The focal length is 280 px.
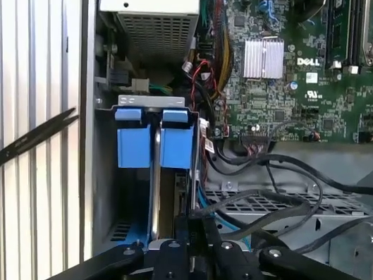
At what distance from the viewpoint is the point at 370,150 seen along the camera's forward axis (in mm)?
354

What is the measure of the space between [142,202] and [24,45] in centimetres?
23.5

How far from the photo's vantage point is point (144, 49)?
253 millimetres

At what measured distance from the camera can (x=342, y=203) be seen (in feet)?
0.964

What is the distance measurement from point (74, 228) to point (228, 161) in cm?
20.5

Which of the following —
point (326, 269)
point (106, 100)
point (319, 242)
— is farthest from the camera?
point (319, 242)

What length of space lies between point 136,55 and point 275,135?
184mm

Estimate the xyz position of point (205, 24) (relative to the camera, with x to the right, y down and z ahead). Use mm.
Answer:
(20, -121, 295)

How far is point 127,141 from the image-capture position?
0.183 meters

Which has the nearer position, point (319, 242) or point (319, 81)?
point (319, 242)

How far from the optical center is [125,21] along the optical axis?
0.604 feet

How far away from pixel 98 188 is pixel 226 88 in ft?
0.619

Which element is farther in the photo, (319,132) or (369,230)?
(319,132)

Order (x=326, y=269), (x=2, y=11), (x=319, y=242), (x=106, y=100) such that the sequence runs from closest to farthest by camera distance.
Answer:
(x=326, y=269) < (x=106, y=100) < (x=319, y=242) < (x=2, y=11)

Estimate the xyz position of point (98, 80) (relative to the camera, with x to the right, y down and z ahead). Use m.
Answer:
(-0.058, -0.039, 0.181)

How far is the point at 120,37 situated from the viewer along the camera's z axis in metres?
0.204

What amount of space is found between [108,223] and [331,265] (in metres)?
0.200

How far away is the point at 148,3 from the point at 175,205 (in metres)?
0.132

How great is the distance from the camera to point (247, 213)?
0.823ft

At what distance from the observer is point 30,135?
0.324 metres

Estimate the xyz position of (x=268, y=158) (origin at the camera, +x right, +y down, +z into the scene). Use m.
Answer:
(0.092, 0.022, 0.320)

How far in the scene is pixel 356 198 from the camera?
0.307 metres

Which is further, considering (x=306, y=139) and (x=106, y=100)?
(x=306, y=139)
